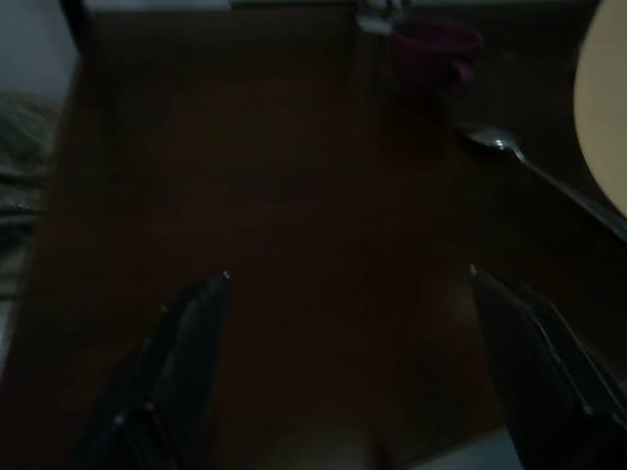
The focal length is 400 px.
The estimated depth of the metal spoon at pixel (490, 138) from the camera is 35.3 cm.
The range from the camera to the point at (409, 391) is 18.2 cm.
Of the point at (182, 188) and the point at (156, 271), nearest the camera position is the point at (156, 271).
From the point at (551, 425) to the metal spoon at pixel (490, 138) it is 32.5 cm.
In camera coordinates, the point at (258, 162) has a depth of 30.9 cm.
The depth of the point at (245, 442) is 16.2 cm.
